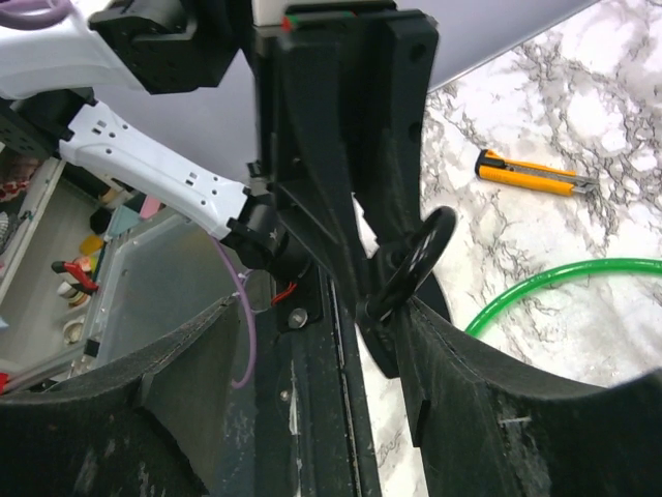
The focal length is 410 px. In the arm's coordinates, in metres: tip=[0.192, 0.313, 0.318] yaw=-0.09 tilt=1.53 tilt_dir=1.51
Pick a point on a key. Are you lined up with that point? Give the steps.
Key: at (401, 282)
Spot straight below the gripper: (378, 356)
Gap right in the picture ≈ 0.027 m
Gap up in the picture ≈ 0.011 m
Picture right, in the arm's axes = (cos(yaw), sin(yaw)) = (cos(-0.09), sin(-0.09)) = (0.996, -0.090)
Picture up, in the arm's axes = (-sin(yaw), cos(yaw)) = (0.090, 0.996)
Move = gap right × picture right + gap up × picture up = 0.027 × (0.996, -0.090) + 0.011 × (0.090, 0.996) = (0.028, 0.009) m
Goal = tip + move = (0.192, 0.313) + (0.028, 0.009) = (0.220, 0.322) m
Distance to move = √(0.028² + 0.009²) = 0.029 m
Lined up (within 0.02 m)? 0.029 ≥ 0.02, so no
